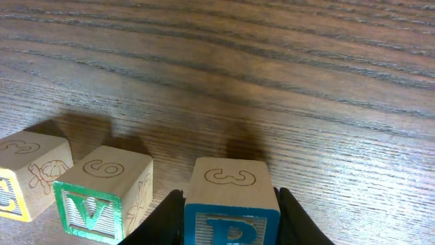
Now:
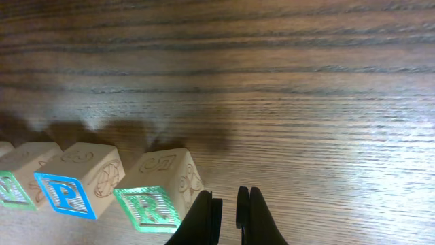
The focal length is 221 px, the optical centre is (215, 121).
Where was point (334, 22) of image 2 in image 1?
out of view
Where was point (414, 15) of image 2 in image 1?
out of view
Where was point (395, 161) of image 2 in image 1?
out of view
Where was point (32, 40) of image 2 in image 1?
[180, 21]
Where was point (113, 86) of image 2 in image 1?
[272, 101]
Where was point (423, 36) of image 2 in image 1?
out of view
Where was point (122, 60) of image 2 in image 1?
[304, 75]
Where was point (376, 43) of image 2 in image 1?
out of view
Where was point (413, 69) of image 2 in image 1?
out of view
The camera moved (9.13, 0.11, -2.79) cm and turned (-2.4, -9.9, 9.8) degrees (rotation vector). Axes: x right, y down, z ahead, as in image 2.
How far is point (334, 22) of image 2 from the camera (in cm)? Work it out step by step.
Same point in image 1: out of view, so can't triangulate
Depth by eye ≈ 8.0 cm
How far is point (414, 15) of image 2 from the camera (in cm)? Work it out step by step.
Same point in image 1: out of view, so can't triangulate
Depth by eye ≈ 7.4 cm
